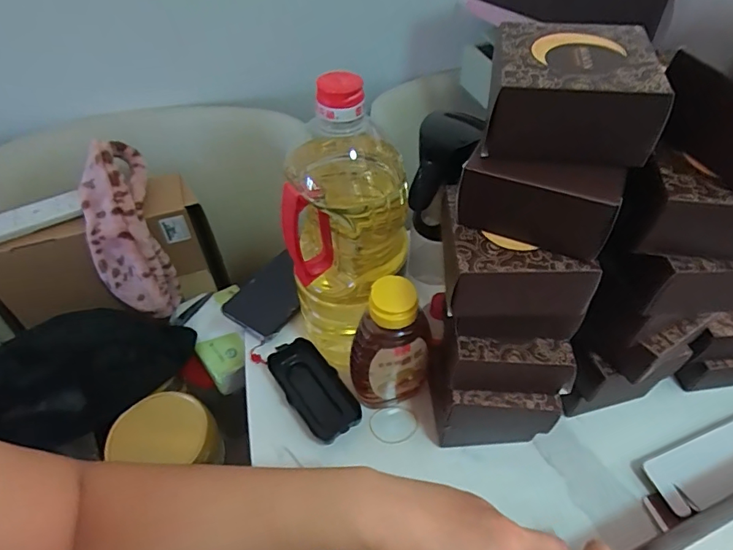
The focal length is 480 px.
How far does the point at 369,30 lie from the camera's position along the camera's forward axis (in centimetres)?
64.3

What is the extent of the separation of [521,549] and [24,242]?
60.5cm

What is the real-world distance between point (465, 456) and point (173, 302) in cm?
42.8

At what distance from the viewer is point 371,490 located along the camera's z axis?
0.31 m

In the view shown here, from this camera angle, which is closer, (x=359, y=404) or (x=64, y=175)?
(x=359, y=404)

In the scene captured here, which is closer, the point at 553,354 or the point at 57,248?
the point at 553,354

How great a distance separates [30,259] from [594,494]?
65.7cm

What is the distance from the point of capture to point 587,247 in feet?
0.95

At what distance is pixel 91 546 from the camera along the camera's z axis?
29.5 cm

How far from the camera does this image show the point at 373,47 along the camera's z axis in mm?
687

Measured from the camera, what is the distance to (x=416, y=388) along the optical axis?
47.9cm

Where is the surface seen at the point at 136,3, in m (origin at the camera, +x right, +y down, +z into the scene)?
(-0.197, -0.232, 0.409)

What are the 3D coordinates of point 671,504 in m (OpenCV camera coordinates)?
(0.256, 0.192, 0.407)

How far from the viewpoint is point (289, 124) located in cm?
76.3

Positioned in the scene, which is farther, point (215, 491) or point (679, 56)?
point (215, 491)

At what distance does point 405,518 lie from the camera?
302mm

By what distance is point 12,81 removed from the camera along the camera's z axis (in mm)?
653

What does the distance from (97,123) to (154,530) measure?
636 millimetres

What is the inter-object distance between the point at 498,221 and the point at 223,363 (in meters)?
0.43

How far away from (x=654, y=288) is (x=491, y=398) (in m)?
0.15

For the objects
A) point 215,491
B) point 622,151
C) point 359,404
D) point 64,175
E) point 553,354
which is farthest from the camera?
point 64,175

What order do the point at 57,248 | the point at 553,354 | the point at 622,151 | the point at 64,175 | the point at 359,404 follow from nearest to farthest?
the point at 622,151 < the point at 553,354 < the point at 359,404 < the point at 57,248 < the point at 64,175

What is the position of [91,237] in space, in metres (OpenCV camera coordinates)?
(-0.325, -0.044, 0.562)
